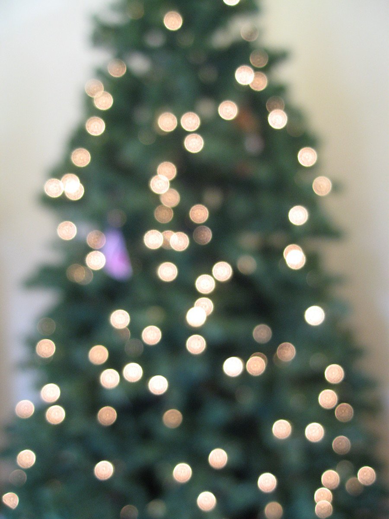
* **range to the purple ornament @ x=116, y=255:** 133 cm
* **the purple ornament @ x=116, y=255 measured length:** 13 cm
